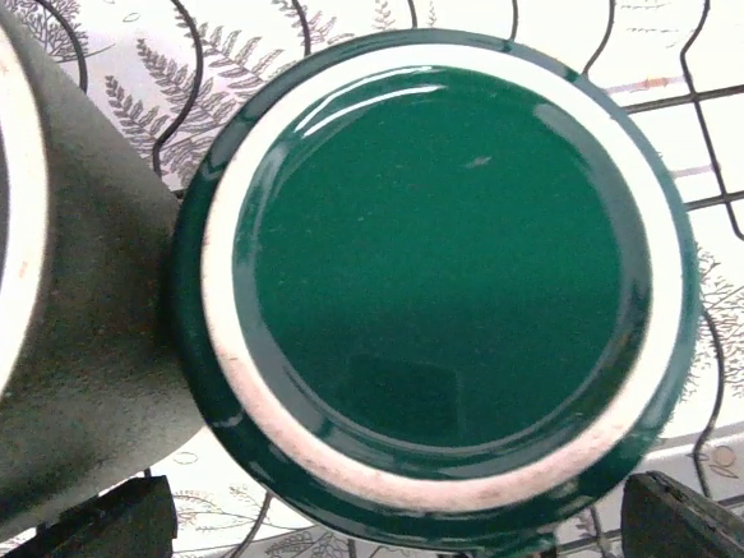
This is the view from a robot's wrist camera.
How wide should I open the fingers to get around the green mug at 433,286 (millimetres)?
It measures about 75 mm.
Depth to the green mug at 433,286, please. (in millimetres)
Close to 79 mm.
